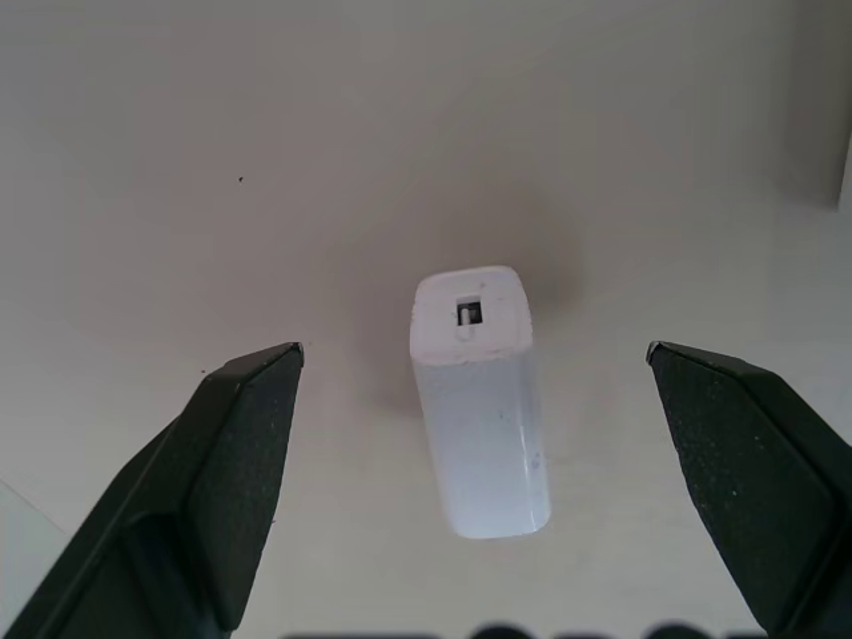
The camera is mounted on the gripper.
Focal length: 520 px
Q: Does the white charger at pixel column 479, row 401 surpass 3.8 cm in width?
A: No.
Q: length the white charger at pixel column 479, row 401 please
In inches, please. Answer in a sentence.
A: Measured end to end, the white charger at pixel column 479, row 401 is approximately 2 in.
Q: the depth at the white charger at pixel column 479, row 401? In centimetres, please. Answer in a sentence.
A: The estimated depth of the white charger at pixel column 479, row 401 from the camera is 9 cm.
